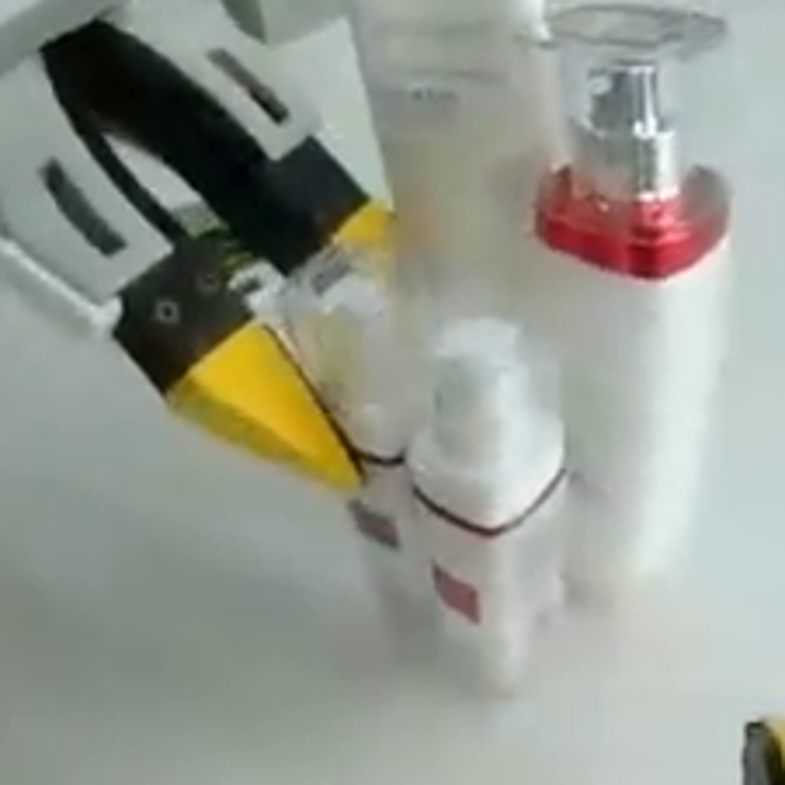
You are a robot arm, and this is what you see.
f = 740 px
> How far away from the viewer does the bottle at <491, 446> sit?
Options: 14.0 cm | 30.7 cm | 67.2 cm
14.0 cm
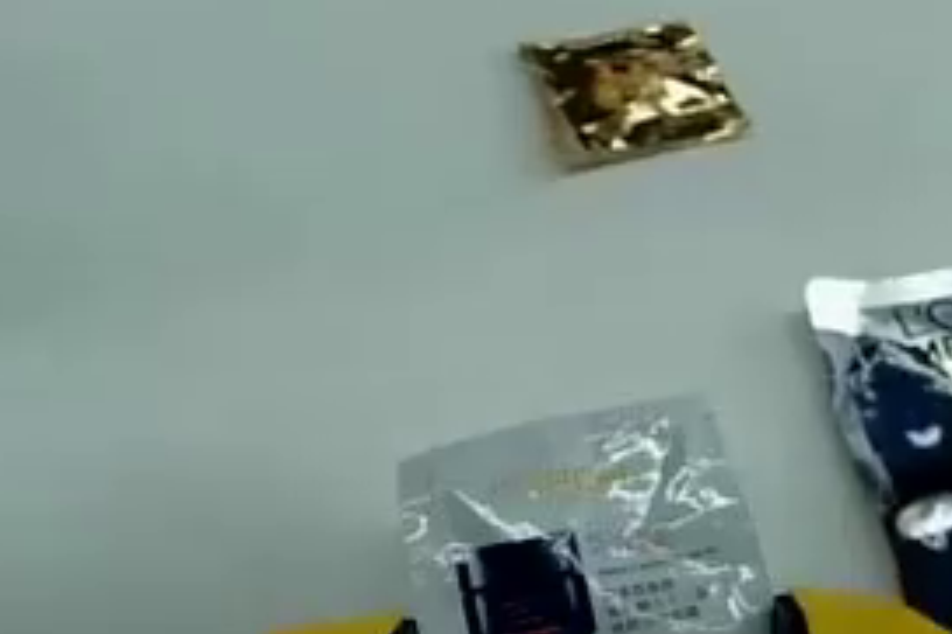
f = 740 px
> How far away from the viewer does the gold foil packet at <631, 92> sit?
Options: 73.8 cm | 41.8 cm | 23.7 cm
23.7 cm
